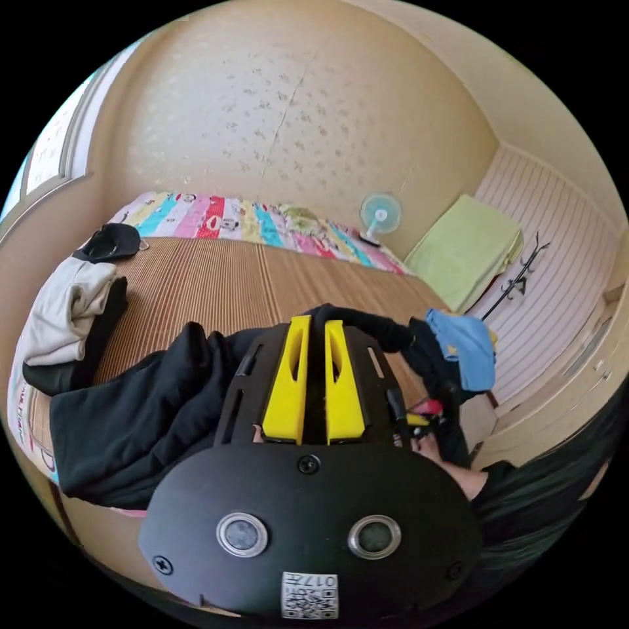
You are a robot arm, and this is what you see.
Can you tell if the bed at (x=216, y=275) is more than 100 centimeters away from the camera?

no

